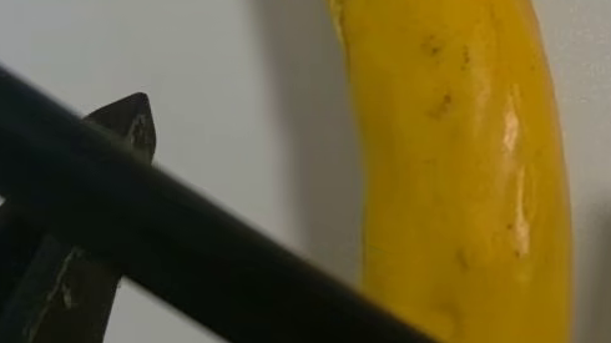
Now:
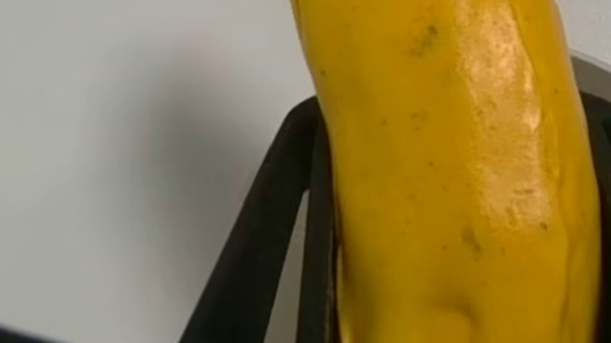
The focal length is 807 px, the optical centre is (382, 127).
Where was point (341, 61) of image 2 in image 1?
moved
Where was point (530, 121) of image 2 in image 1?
moved
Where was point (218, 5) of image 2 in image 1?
out of view
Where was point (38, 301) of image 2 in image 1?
out of view
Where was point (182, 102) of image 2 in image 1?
out of view
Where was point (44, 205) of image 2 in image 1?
out of view
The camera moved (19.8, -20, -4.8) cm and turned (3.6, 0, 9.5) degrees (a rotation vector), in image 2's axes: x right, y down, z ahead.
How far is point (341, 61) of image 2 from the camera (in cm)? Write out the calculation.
Match in image 1: it moved, so can't triangulate
Depth: about 9.4 cm
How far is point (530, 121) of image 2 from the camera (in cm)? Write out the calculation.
Match in image 1: it moved, so can't triangulate
Depth: about 8.8 cm
